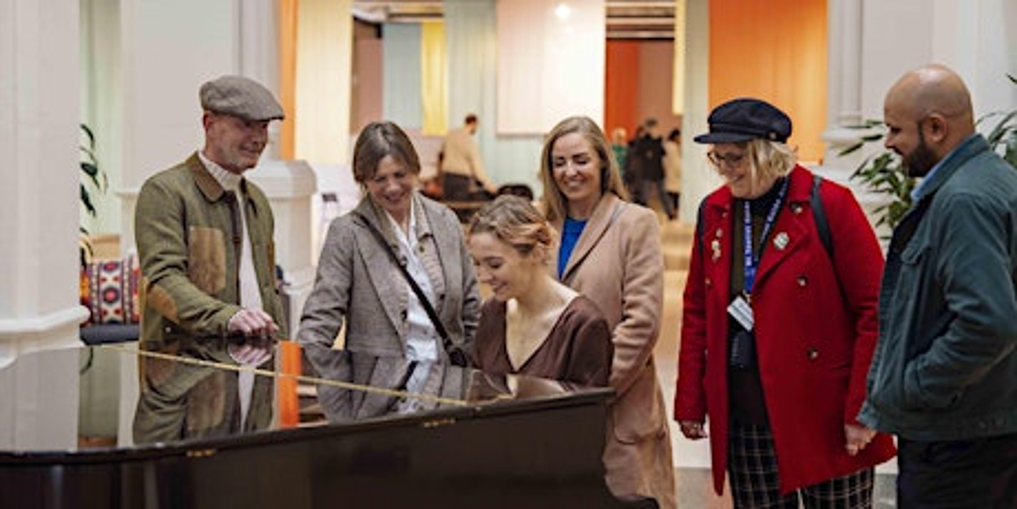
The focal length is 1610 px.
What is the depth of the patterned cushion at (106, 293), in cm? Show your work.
Endpoints: (110, 259), (110, 324)
Actual size ≈ 32.3 cm
Apparent size = 324 - 259 = 65 px
Depth = focal length * actual size / apparent size = 1610 * 32.3 / 65 = 800.0 cm
